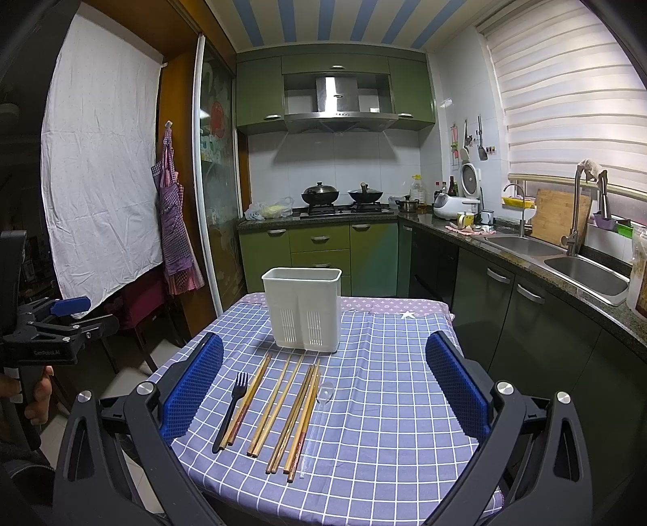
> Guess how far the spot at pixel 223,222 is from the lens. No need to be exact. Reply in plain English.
The depth is 1.7 m.
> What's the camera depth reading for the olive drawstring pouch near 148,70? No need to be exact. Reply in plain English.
I don't see the olive drawstring pouch anywhere in the frame.
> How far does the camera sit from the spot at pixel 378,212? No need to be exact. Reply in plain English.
It's about 2.0 m away.
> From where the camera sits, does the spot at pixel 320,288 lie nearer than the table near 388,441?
no
